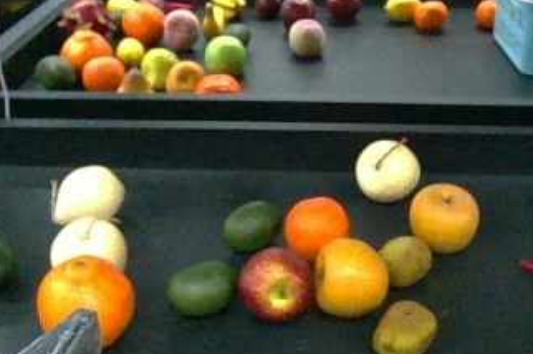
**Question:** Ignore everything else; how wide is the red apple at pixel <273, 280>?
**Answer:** 0.079 m.

